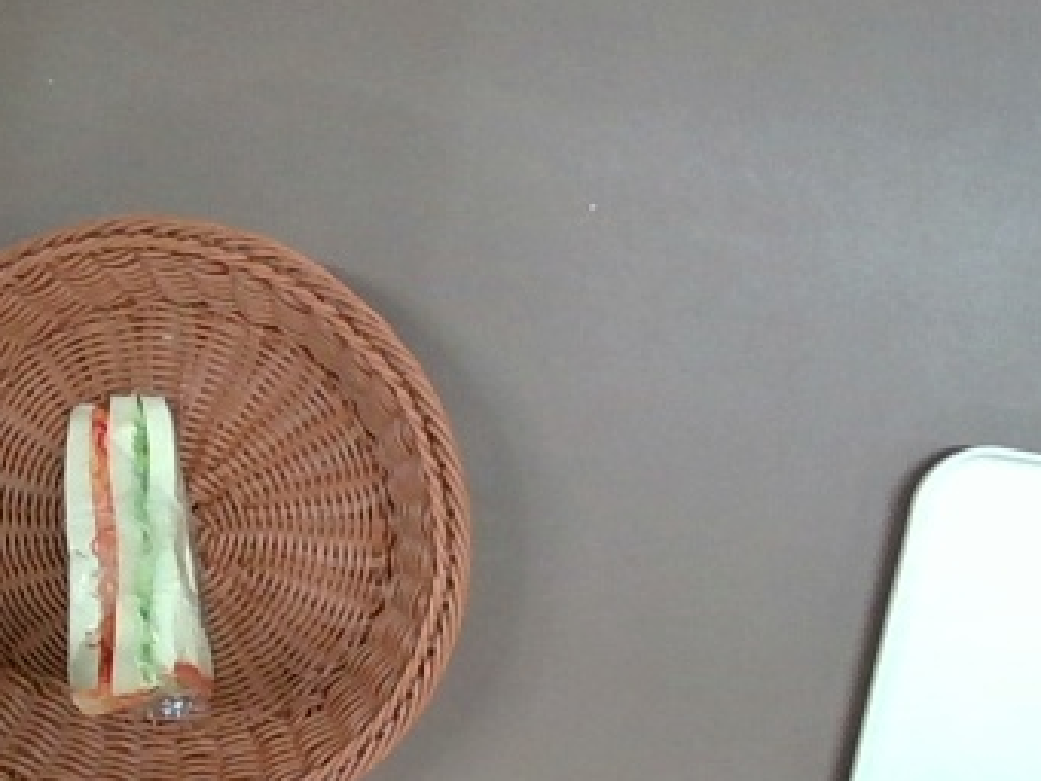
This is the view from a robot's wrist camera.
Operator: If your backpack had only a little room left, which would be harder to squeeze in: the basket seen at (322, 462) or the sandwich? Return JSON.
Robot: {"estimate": "the basket"}
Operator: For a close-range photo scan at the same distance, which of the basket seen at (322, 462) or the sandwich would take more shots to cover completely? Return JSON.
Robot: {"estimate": "the basket"}
